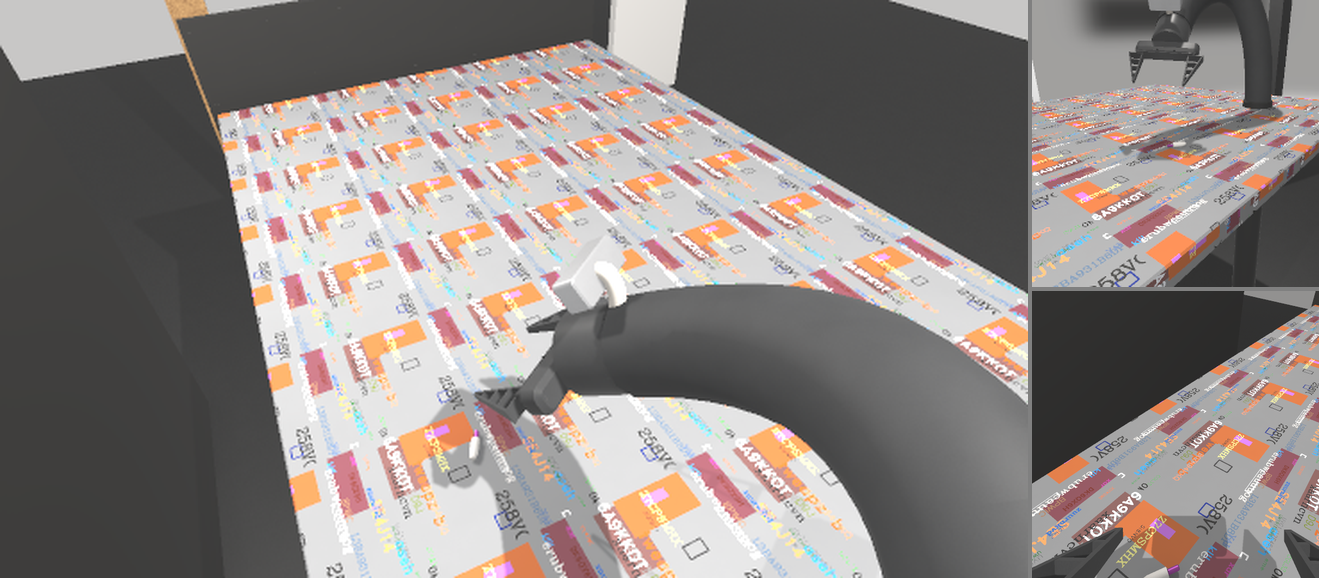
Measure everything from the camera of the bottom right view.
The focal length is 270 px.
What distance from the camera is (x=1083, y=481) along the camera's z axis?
33.4 centimetres

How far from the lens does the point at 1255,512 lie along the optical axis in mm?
286

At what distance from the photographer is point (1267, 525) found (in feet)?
0.898

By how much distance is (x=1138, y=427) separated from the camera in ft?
1.339

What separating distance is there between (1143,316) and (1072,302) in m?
0.211

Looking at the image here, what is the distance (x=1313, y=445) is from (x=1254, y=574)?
212 mm

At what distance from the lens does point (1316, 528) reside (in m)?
0.266

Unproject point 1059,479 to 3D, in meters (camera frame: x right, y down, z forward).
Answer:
(-0.135, 0.053, 0.339)

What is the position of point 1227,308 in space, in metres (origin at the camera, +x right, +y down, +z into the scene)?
(0.215, -0.522, 1.074)

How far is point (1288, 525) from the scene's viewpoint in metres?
0.272

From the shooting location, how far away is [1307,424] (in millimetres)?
401

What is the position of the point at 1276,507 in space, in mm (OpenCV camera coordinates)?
(115, 84, 289)

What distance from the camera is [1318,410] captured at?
42.8 centimetres

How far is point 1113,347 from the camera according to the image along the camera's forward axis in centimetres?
74.0
